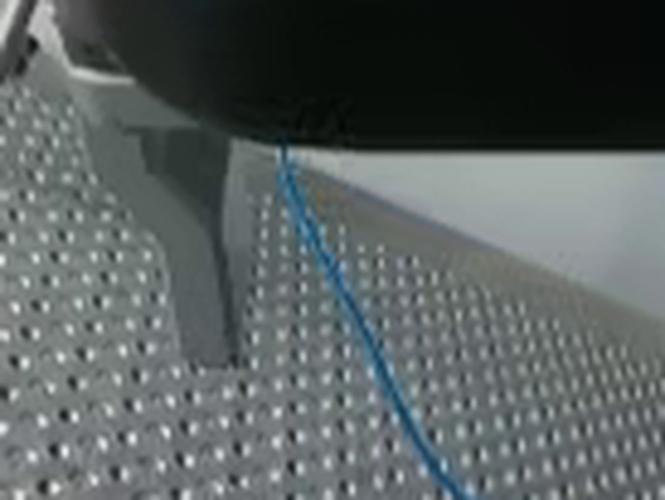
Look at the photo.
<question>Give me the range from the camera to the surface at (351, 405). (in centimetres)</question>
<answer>56.6 cm</answer>
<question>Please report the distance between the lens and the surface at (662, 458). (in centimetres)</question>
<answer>65.5 cm</answer>
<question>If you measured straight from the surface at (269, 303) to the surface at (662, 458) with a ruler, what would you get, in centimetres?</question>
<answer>19.4 cm</answer>
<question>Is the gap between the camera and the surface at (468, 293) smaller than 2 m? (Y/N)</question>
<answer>Y</answer>
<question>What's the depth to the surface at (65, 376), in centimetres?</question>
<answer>49.4 cm</answer>
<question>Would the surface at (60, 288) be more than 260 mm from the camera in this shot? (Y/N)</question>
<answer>Y</answer>
